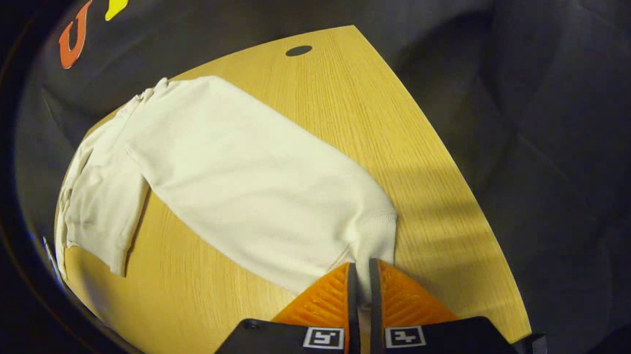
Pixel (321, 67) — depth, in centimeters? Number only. 31.7
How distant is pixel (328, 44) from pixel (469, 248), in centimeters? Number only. 43.7
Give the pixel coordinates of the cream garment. (239, 178)
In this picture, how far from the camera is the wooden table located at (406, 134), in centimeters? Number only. 19.7
